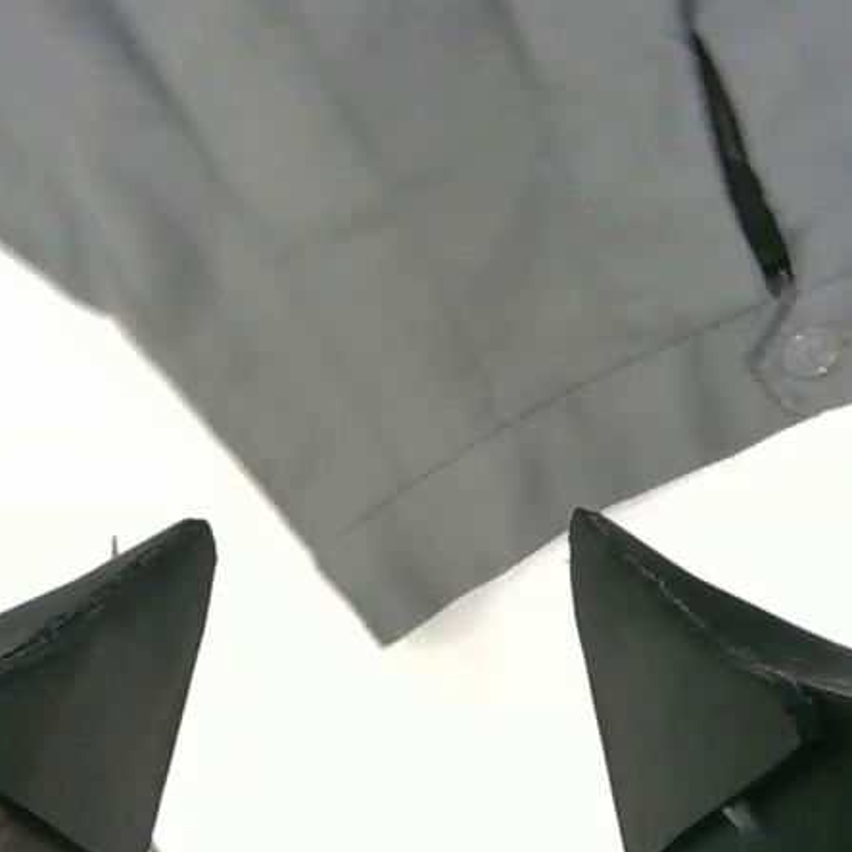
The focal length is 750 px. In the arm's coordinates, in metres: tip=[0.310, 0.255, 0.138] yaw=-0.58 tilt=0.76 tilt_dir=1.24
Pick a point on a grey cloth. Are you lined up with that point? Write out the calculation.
Grey cloth: pixel (405, 215)
Going straight down, the gripper lands at: (472, 438)
Gap right in the picture ~ -0.021 m
Gap up in the picture ~ 0.074 m
Picture right, in the arm's axes = (cos(yaw), sin(yaw)) = (cos(-0.58), sin(-0.58)) = (0.836, -0.548)
Picture up, in the arm's axes = (-sin(yaw), cos(yaw)) = (0.548, 0.836)
Move = gap right * picture right + gap up * picture up = -0.021 * (0.836, -0.548) + 0.074 * (0.548, 0.836) = (0.023, 0.073) m
Target = tip + move = (0.310, 0.255) + (0.023, 0.073) = (0.333, 0.328) m
Distance to move = sqrt(0.023**2 + 0.073**2) = 0.077 m
Lined up (within 0.02 m)? 0.077 >= 0.02, so no
